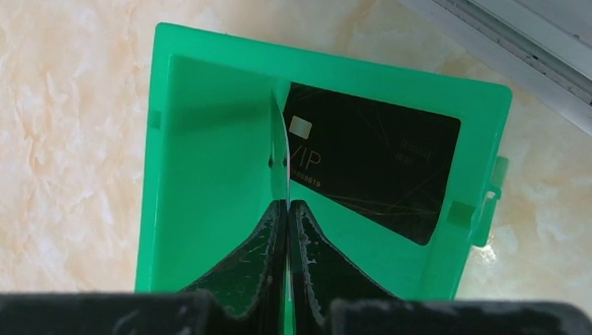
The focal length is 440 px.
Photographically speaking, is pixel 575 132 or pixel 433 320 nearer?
pixel 433 320

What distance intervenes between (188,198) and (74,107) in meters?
0.170

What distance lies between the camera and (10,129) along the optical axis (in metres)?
0.342

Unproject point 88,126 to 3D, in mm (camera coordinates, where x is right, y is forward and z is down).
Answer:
(-141, 299, -28)

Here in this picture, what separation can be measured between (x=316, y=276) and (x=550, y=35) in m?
0.163

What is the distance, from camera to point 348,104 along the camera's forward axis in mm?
195

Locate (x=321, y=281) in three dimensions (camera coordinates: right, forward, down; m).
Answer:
(0.005, 0.082, 0.021)

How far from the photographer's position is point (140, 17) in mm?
261

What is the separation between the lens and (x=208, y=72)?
0.171 meters

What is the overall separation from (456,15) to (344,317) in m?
0.197

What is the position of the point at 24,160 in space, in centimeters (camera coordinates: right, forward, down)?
(-21.0, 34.0, -0.5)

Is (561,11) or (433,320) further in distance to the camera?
(561,11)

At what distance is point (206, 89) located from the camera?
173 millimetres

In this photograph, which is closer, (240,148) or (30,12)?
(240,148)

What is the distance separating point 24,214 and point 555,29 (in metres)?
0.382

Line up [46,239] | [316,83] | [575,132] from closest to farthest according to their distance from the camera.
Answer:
[316,83] < [575,132] < [46,239]

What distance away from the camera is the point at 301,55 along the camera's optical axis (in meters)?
0.131

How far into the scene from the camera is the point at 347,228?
21.9cm

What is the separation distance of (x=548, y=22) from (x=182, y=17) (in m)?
0.185

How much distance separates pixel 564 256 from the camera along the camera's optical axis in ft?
0.587

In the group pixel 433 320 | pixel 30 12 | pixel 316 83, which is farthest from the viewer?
pixel 30 12

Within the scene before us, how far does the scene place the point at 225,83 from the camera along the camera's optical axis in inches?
7.17

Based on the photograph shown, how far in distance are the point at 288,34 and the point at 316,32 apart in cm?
1.6
